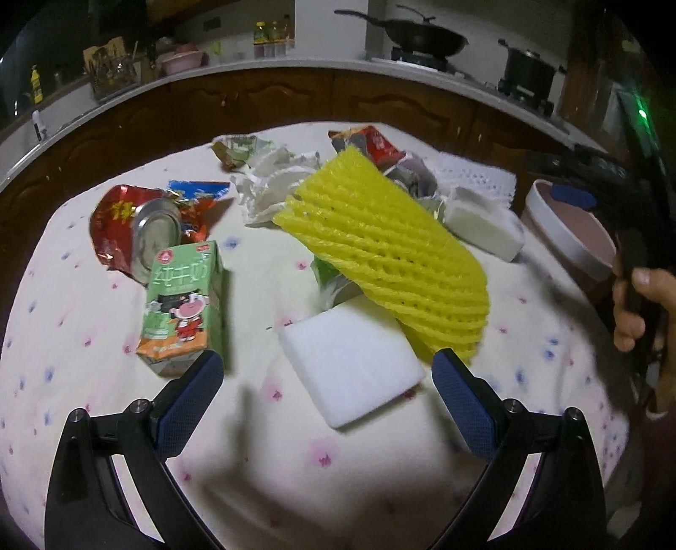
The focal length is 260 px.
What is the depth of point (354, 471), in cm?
10.9
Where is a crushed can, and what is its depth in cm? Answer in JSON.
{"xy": [154, 237], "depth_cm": 16.2}
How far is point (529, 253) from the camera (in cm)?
22.2
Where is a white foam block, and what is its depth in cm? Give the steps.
Position in the image: (351, 364)
Edge pixels: (303, 384), (399, 326)
Span in the image = √((399 - 303)² + (384 - 326)²) = 112 px
True span ≈ 6.0 cm
Depth = focal length × true span / span in the image = 260 × 6.0 / 112 = 13.9 cm
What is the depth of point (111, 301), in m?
0.17
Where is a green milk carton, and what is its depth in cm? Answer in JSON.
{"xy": [182, 305], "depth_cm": 14.0}
